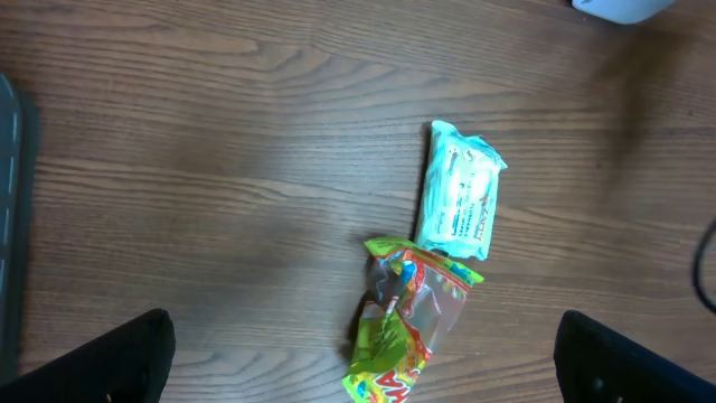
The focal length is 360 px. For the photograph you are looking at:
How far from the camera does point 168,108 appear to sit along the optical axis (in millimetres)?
313

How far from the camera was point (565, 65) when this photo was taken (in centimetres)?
38.7

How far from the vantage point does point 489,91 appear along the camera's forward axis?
1.217 ft

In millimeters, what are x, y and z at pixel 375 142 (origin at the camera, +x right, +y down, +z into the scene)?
(15, -58, 351)

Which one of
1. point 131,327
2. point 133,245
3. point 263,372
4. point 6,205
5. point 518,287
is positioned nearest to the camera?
point 131,327

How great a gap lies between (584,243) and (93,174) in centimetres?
49.4

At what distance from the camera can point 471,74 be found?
14.41 inches

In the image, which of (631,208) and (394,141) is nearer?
(394,141)

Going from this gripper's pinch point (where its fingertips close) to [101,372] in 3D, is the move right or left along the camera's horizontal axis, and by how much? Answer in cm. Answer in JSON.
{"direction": "left", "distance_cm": 5.0}

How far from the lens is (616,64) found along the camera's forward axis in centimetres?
39.9

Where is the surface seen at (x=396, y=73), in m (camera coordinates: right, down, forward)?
(0.036, -0.125, 0.351)

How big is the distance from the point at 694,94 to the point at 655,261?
20.1 centimetres

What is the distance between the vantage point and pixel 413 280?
0.300 metres

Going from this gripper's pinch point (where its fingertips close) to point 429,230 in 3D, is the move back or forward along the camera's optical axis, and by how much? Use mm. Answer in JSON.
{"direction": "forward", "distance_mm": 247}

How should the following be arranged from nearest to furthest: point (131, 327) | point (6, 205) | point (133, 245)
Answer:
point (131, 327)
point (6, 205)
point (133, 245)

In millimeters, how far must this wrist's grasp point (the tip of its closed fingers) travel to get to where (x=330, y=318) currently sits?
270

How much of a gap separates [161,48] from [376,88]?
0.628 ft

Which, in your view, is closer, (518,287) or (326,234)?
(326,234)

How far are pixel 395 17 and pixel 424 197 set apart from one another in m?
0.175

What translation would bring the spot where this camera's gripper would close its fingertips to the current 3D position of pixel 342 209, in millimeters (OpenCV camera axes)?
(-15, -27, 253)

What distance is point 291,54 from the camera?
33.0 centimetres

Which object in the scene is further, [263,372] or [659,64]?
[659,64]

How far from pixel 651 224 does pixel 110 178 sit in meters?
0.569

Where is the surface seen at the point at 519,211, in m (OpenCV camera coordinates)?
(0.171, 0.009, 0.387)

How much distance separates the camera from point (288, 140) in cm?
33.4

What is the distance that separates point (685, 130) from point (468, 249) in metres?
0.317

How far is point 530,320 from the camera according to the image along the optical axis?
398mm
